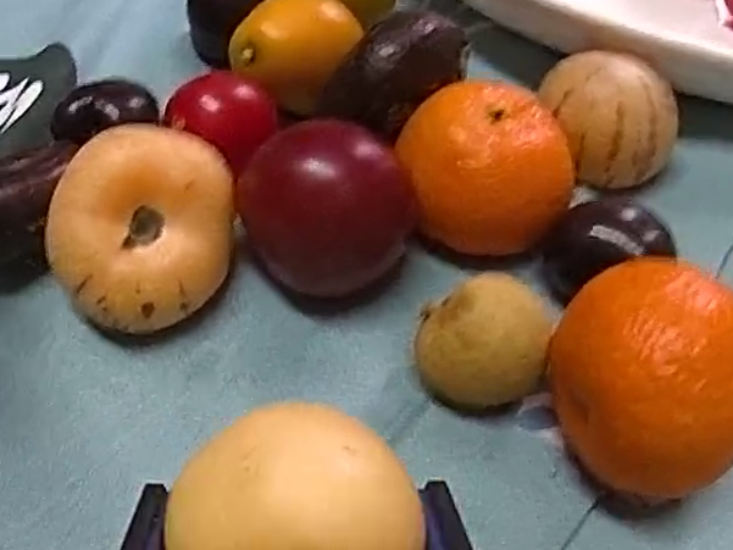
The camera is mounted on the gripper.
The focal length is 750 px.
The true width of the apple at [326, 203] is 1.5 inches.
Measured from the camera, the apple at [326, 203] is 6.3 inches away.
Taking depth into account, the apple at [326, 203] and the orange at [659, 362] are 3.0 inches apart.
